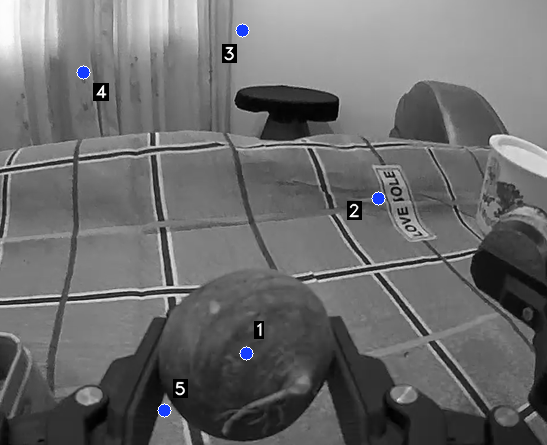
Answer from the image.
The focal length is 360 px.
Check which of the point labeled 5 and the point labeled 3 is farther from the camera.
The point labeled 3
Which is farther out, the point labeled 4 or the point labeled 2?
The point labeled 4
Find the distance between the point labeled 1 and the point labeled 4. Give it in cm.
135.7 centimetres
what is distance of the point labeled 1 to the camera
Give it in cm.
7.6 centimetres
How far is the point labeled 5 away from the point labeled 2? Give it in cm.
27.6 centimetres
